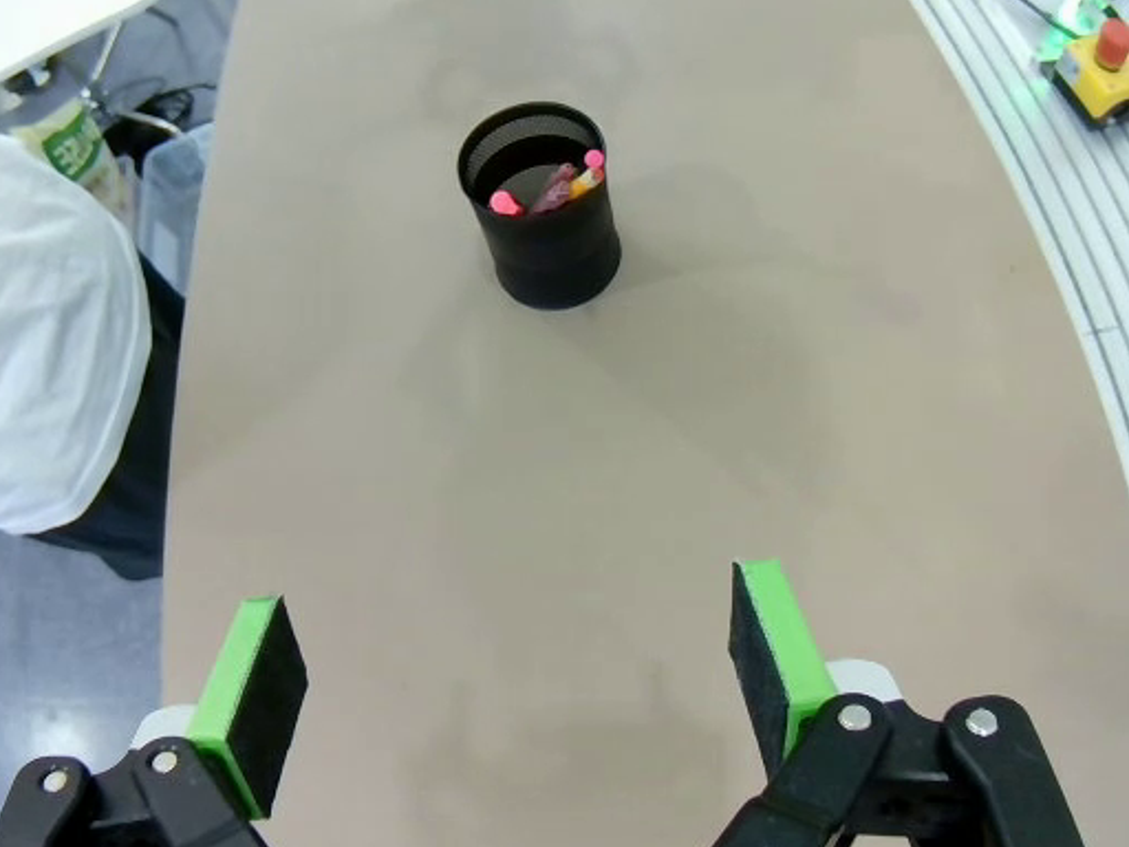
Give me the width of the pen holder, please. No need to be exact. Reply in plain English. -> I'd put it at 7 centimeters.
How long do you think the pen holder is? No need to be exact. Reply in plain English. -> Estimated 13 centimeters.
